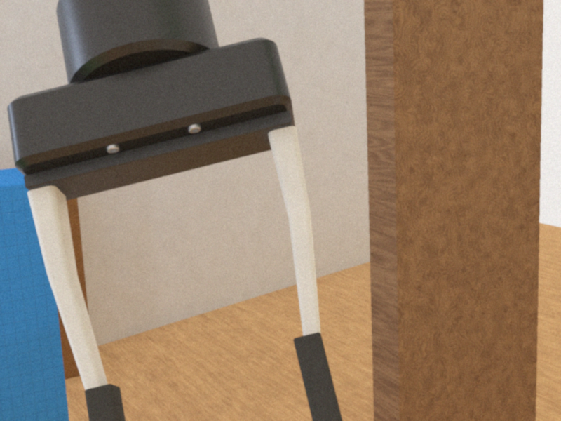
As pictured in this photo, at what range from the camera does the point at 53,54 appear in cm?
321.1

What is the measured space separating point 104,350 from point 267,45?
327.9 cm

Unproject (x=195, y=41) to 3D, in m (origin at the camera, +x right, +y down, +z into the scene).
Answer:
(-0.035, -0.070, 0.331)

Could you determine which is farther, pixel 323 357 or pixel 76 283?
pixel 76 283

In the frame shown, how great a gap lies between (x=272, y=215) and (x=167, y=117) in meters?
3.78

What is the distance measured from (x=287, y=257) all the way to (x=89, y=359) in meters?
3.91

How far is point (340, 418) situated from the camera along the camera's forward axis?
296 mm

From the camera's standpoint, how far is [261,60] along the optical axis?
1.070 ft

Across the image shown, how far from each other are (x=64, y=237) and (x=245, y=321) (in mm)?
3440

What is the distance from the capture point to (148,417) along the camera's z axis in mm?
2794

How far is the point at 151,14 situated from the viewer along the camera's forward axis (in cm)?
32.5

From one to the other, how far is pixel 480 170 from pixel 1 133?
1882mm

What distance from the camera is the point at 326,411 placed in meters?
0.30

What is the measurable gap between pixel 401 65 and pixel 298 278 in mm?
1735

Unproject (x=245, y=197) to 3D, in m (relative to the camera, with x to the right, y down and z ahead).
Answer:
(-0.175, -0.064, 3.968)

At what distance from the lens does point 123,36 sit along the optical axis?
321 mm

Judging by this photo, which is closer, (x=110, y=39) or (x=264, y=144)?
(x=110, y=39)

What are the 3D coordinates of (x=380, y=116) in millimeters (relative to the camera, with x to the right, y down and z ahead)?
(254, -238, 2044)

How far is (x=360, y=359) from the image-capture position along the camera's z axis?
3222 millimetres

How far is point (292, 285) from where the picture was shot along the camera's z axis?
4254 millimetres
